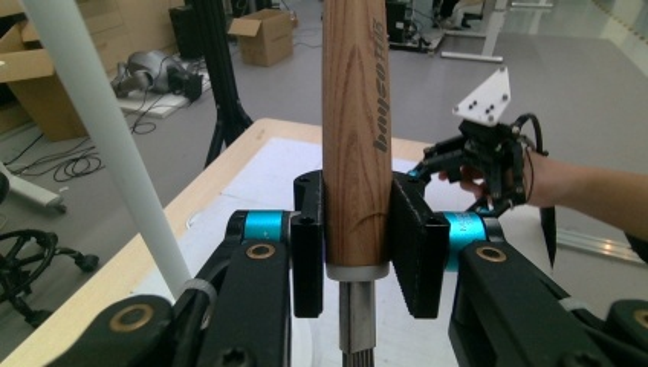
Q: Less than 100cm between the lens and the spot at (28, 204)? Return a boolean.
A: False
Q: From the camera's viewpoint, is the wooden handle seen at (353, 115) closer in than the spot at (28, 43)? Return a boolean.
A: True
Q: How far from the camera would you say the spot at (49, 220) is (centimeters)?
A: 142.1
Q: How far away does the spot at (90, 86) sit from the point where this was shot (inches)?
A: 6.3
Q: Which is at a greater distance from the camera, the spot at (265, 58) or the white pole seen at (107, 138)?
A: spot at (265, 58)
